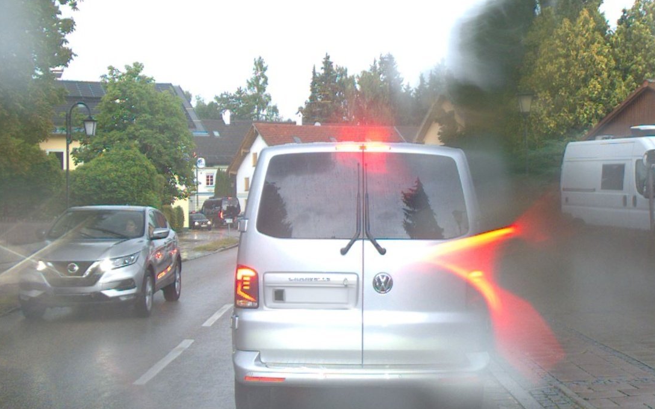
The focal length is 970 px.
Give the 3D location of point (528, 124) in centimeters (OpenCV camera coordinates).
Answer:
(577, -219, 2773)

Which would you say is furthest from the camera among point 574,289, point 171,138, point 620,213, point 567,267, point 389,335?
point 171,138

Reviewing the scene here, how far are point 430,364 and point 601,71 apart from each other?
22689 mm

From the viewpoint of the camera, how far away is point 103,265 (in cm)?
1380

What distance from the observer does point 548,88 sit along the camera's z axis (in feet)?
92.6

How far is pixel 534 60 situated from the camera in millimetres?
29772

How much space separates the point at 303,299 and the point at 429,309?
0.85m

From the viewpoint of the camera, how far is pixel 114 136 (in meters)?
51.8

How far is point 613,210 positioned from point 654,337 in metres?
9.62

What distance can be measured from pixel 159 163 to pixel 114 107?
149 inches

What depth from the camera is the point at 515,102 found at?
29229 millimetres

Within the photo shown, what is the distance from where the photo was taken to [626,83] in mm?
27796

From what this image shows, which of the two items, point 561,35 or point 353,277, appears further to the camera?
point 561,35

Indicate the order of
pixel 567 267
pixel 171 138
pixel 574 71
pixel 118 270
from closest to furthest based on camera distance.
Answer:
pixel 118 270 → pixel 567 267 → pixel 574 71 → pixel 171 138

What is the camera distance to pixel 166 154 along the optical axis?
52.7m

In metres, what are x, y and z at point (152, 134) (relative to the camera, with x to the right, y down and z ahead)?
(-9.38, -3.56, 52.24)

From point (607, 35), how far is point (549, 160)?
5598 millimetres

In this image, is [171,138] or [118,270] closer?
[118,270]

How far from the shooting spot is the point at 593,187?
21.4 metres

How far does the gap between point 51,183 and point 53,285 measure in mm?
29365

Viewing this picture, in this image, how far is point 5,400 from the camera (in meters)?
7.86

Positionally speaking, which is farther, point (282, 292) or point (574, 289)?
point (574, 289)

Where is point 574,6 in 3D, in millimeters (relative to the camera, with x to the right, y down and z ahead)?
(7427, -5689, 29127)
